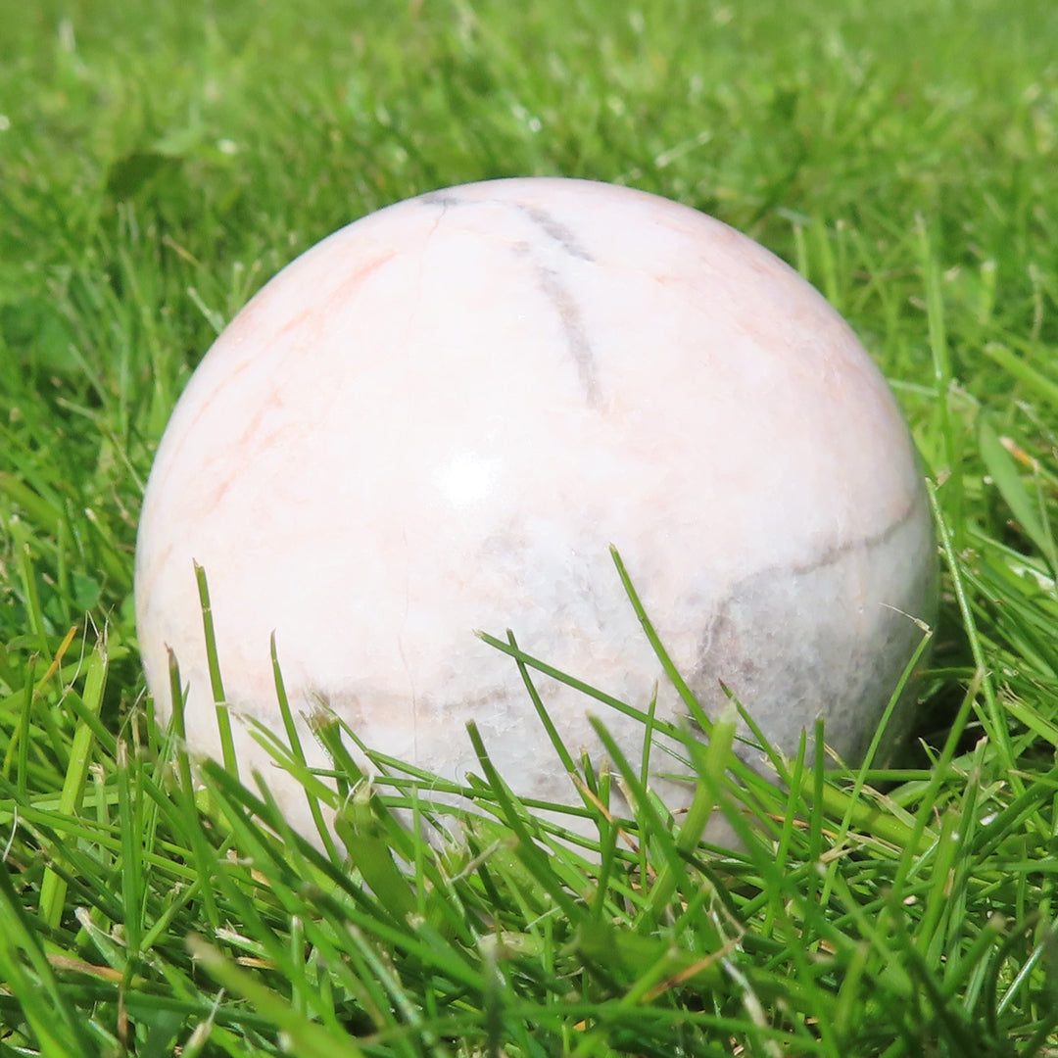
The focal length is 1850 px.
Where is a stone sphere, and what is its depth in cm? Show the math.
Location: (523, 490)
Endpoints: (148, 497), (916, 484)
Span in the image = √((916 − 148)² + (497 − 484)²) = 768 px
Actual span ≈ 9.7 cm
Distance = focal length × actual span / span in the image = 1850 × 9.7 / 768 = 23.4 cm
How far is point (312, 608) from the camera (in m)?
0.230
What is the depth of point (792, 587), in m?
0.233
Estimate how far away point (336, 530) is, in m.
0.230
